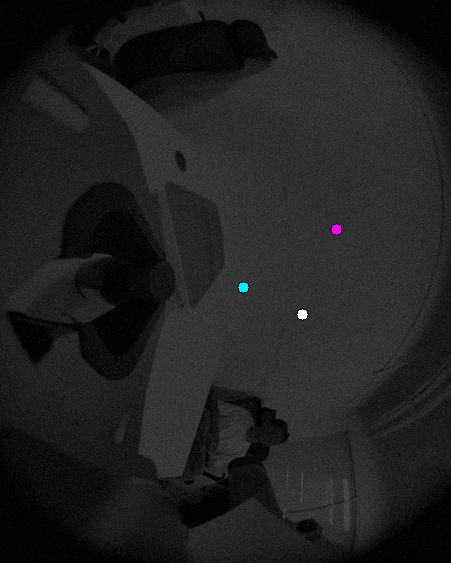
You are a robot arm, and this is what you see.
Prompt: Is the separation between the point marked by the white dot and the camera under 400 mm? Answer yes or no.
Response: No.

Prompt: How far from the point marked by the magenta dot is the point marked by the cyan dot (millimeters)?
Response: 436 mm.

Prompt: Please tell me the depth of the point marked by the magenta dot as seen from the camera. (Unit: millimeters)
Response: 392 mm.

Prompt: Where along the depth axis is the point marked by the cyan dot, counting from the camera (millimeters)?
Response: 560 mm.

